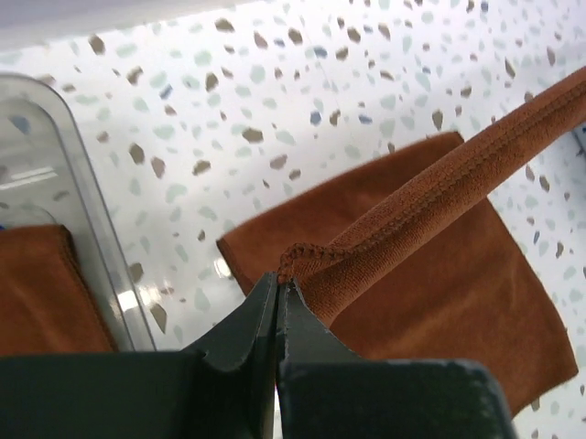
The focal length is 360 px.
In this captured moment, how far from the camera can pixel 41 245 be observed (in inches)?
10.84

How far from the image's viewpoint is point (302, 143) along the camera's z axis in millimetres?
375

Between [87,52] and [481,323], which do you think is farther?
[481,323]

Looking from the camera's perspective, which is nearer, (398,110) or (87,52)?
(87,52)

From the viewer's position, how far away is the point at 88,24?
350 millimetres

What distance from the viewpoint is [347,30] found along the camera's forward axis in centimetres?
41.2

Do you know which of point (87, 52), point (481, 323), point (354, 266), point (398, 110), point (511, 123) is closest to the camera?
point (354, 266)

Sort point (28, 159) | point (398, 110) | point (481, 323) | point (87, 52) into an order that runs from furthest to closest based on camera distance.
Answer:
point (398, 110) → point (481, 323) → point (87, 52) → point (28, 159)

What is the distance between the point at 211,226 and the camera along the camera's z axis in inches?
13.36

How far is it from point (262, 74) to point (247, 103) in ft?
0.126

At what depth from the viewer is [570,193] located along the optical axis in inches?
17.27

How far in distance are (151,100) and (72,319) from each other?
21.2cm

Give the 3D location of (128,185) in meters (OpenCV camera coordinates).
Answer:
(-0.158, -0.035, 0.330)

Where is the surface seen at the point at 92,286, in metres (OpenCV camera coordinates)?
(-0.180, 0.056, 0.308)

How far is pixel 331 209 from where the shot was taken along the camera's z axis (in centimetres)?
36.3

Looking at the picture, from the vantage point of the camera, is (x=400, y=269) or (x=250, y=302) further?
(x=400, y=269)

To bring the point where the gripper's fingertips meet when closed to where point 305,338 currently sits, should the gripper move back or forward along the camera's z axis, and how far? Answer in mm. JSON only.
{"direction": "back", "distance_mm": 67}

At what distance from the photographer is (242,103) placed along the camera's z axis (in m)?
0.369

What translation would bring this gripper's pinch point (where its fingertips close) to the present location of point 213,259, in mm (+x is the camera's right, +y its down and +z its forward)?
(-72, 10, 186)

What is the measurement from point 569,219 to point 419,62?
10.40 inches

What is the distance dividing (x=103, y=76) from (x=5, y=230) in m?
0.169

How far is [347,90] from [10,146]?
1.090ft

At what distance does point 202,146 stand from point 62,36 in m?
0.172

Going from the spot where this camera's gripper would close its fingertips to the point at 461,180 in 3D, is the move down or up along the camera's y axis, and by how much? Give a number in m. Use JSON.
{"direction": "up", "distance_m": 0.046}

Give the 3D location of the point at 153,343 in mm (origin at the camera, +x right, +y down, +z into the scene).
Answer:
(-128, 106, 311)

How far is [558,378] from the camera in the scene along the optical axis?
1.247ft

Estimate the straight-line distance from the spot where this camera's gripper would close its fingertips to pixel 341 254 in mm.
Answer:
29
